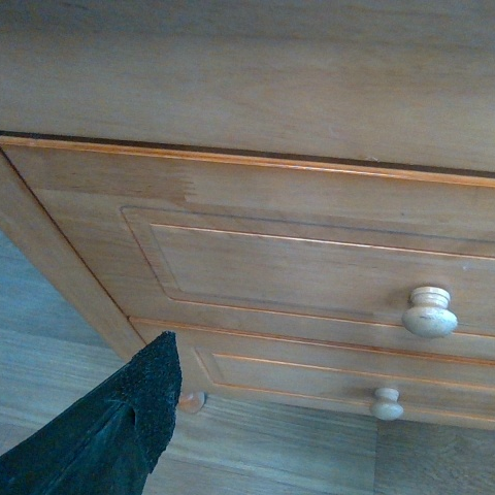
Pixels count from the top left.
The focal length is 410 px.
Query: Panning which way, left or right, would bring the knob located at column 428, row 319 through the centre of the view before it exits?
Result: Right.
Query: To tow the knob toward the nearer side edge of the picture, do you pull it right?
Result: Yes.
